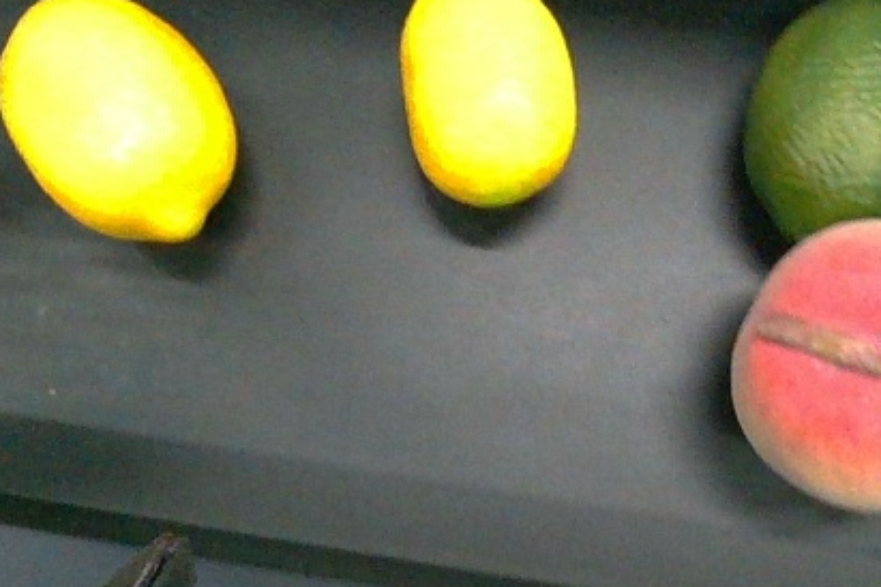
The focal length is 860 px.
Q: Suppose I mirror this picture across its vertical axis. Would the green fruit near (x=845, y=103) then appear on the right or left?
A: left
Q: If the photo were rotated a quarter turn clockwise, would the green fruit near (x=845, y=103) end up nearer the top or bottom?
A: bottom
